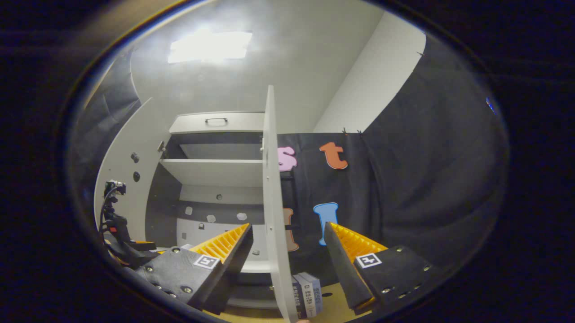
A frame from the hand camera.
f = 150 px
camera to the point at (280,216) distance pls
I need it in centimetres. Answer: 18.3
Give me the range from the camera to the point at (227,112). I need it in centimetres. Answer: 68.9
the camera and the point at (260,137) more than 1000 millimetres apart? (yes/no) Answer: No
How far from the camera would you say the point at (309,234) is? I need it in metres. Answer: 0.706
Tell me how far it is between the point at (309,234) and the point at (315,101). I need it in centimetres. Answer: 228.8
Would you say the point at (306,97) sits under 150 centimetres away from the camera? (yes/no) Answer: No
